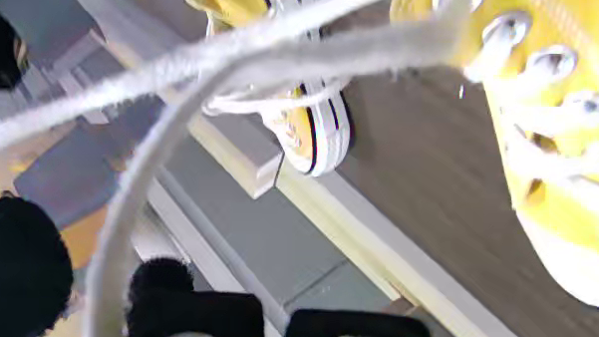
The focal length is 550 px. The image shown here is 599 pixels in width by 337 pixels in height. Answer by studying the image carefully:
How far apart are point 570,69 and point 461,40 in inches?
1.14

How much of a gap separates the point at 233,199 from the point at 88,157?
9.46 inches

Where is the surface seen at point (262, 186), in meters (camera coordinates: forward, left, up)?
(0.613, 0.043, -0.022)

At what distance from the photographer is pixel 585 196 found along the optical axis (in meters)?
0.187

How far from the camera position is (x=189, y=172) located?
0.652 meters

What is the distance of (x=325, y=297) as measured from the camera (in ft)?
1.719

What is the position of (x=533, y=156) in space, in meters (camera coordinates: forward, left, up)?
(0.190, -0.073, 0.003)

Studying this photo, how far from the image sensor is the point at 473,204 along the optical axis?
1.254 ft

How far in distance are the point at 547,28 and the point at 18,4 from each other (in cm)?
108.8

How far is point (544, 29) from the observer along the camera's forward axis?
0.494 feet

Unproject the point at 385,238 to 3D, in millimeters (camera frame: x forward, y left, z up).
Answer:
(533, -79, -68)

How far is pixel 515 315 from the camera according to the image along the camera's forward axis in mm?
420

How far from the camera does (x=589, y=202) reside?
0.612 ft

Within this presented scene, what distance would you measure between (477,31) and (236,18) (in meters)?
0.244

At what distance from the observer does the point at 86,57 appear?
2.887ft

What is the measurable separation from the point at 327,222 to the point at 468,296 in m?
0.156

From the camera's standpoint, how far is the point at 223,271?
56.2 cm
